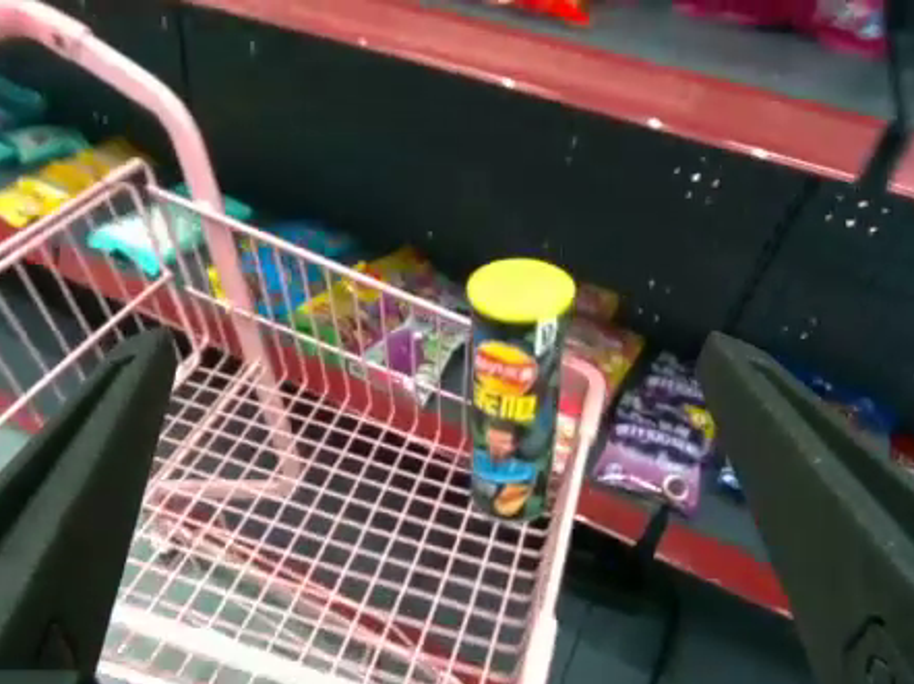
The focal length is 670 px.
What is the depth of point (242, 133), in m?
1.005
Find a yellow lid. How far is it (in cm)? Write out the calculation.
Position in the image: (522, 290)
Edge pixels: (466, 291), (573, 291)
Size in the image = 573 - 466 = 107 px
Physical size ~ 7.0 cm
Distance from the camera = focal length * physical size / size in the image = 670 * 7.0 / 107 = 43.8 cm
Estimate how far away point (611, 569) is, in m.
1.027
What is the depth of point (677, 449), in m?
0.738
